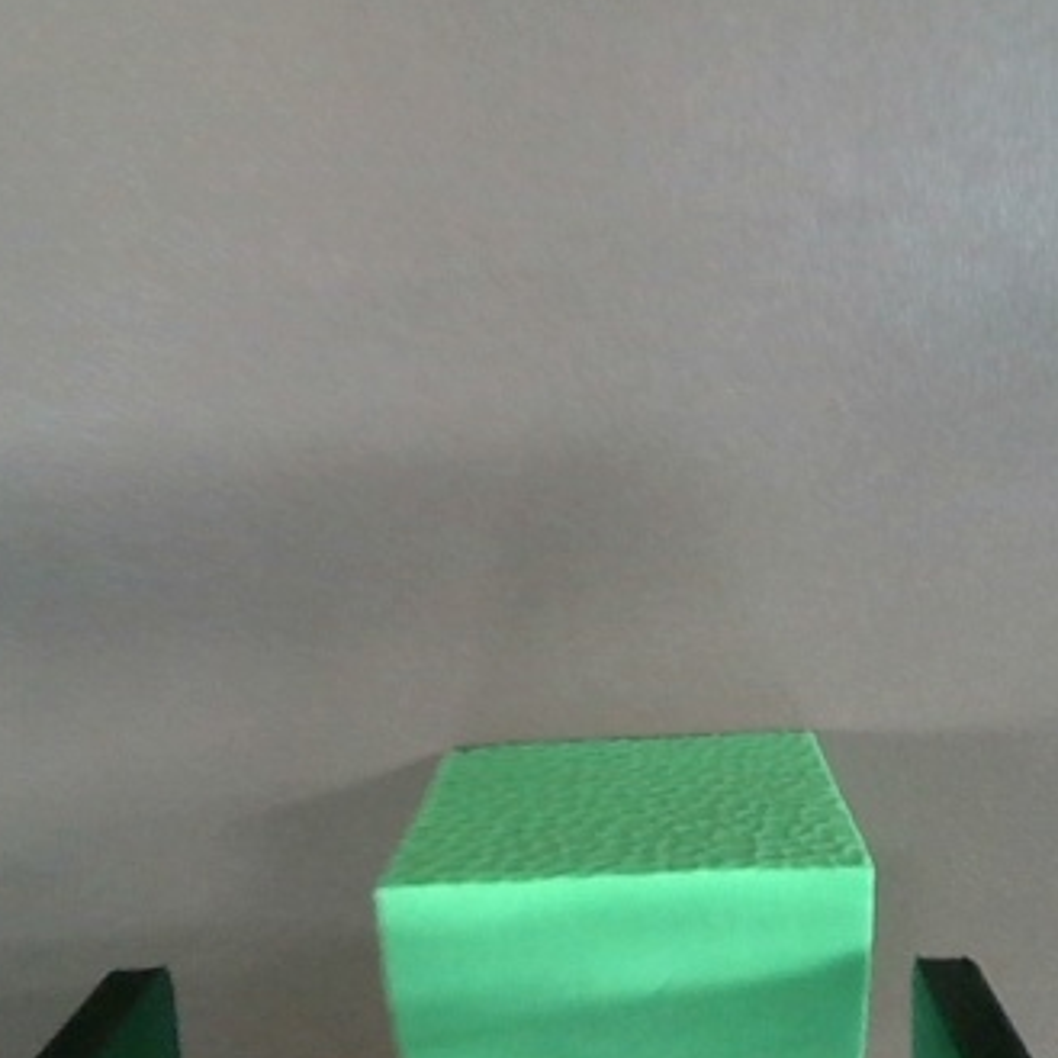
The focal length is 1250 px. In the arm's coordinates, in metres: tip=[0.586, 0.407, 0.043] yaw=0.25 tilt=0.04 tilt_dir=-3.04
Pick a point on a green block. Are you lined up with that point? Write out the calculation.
Green block: pixel (625, 927)
Spot straight below the gripper: (545, 985)
Gap right in the image ≈ 0.011 m
Gap up in the image ≈ 0.014 m
Image right, in the arm's axes = (cos(yaw), sin(yaw)) = (cos(0.25), sin(0.25)) = (0.969, 0.247)
Image up, in the arm's axes = (-sin(yaw), cos(yaw)) = (-0.247, 0.969)
Move = gap right × image right + gap up × image up = 0.011 × (0.969, 0.247) + 0.014 × (-0.247, 0.969) = (0.007, 0.016) m
Goal = tip + move = (0.586, 0.407) + (0.007, 0.016) = (0.593, 0.423) m
Distance to move = √(0.007² + 0.016²) = 0.017 m
Lined up (within 0.02 m)? 0.017 < 0.02, so yes
